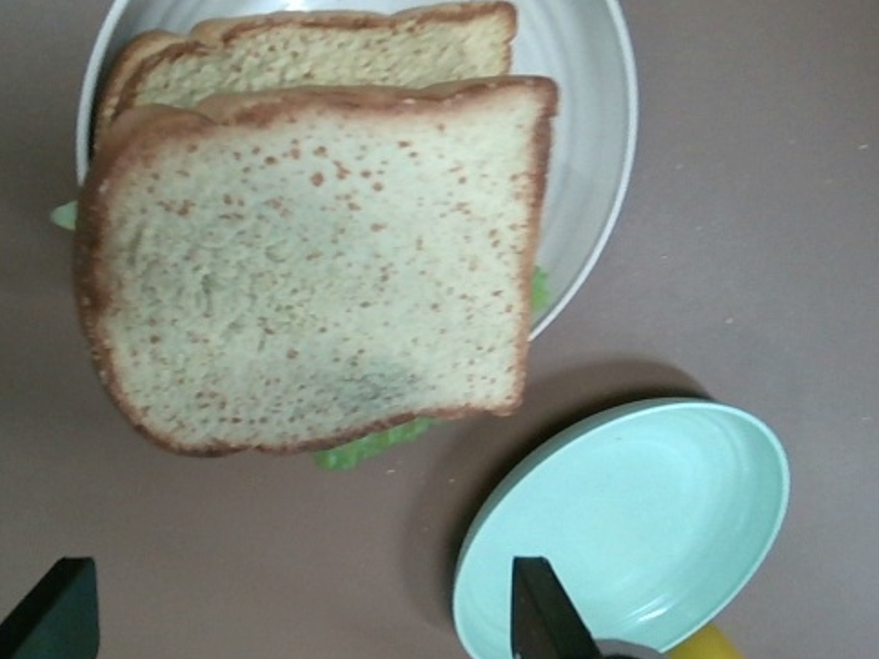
Q: Which of the two, the blue plate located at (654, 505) or the bread slice located at (306, 260), is closer to the fingers of the gripper?
A: the bread slice
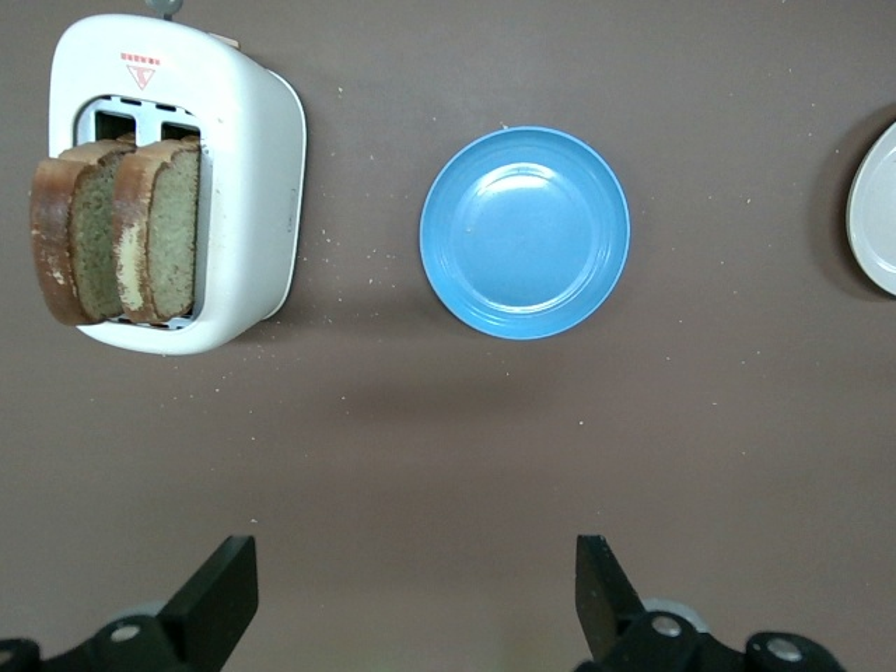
Q: Which of the two, the blue plate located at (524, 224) or the bread slice located at (157, 182), is closer to the fingers of the gripper?
A: the bread slice
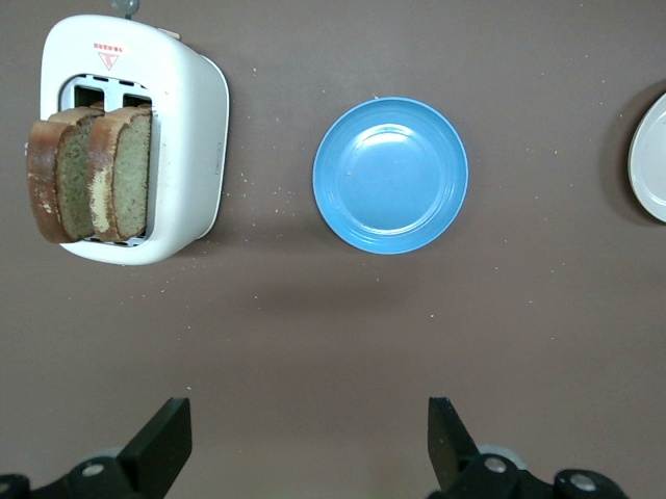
Q: Which of the two, the bread slice located at (58, 139) or the blue plate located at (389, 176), is closer to the fingers of the gripper?
A: the bread slice
